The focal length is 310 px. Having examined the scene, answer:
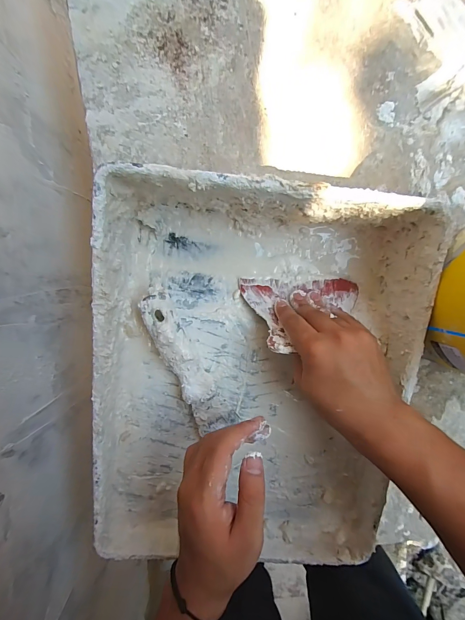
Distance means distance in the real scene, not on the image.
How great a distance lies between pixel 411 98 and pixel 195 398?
36.1 centimetres

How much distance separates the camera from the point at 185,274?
0.318 m

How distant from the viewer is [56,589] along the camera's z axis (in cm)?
31.5

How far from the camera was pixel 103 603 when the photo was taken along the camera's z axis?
41.3 cm

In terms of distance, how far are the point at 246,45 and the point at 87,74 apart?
153 millimetres

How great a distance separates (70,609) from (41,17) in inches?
27.11

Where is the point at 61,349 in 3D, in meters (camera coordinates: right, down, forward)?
(-0.202, 0.048, 0.364)

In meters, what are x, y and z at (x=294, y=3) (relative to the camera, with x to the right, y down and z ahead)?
(0.057, -0.284, 0.316)

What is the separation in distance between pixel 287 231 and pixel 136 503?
321 millimetres

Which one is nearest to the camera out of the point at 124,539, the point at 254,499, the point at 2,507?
the point at 254,499

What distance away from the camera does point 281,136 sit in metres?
0.324

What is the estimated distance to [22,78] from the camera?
341mm

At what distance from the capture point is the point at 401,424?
0.219 meters

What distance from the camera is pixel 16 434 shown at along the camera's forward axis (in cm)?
27.8

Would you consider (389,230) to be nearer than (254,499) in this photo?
No

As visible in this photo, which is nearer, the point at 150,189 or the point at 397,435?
the point at 397,435

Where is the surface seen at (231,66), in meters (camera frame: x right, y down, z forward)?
(-0.001, -0.230, 0.317)

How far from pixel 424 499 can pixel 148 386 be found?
24.1 cm

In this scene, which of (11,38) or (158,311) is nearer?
(158,311)

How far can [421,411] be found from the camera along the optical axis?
0.351 m

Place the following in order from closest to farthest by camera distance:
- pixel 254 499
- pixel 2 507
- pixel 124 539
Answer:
pixel 254 499, pixel 2 507, pixel 124 539

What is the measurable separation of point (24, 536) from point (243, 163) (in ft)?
1.370

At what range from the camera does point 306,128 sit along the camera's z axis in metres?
0.325
